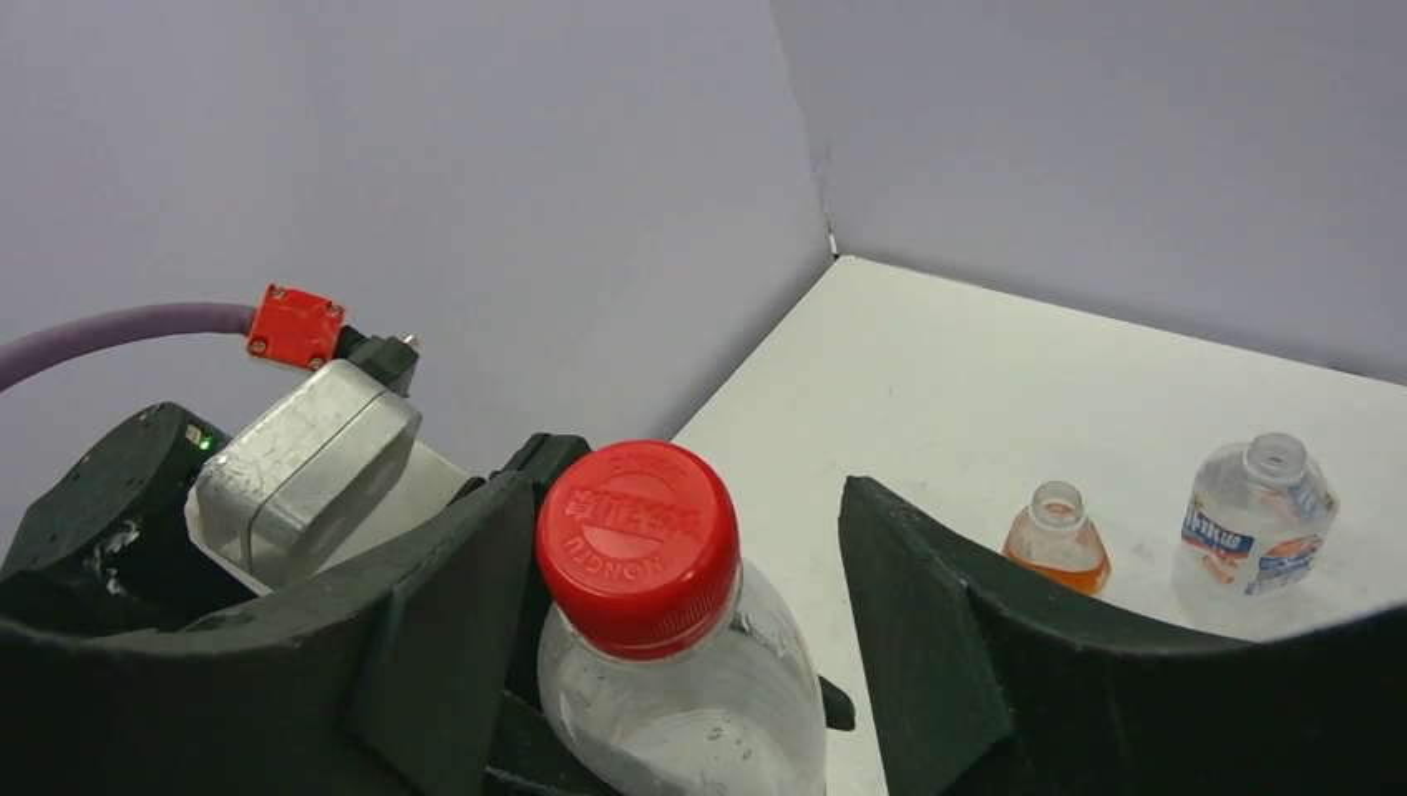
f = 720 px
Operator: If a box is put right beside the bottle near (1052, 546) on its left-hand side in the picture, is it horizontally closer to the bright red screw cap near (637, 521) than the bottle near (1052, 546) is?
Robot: yes
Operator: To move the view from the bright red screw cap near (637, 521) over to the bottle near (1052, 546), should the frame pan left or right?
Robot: right
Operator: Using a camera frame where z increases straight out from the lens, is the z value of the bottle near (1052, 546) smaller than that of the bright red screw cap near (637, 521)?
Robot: no
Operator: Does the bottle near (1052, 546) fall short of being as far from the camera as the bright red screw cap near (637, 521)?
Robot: no
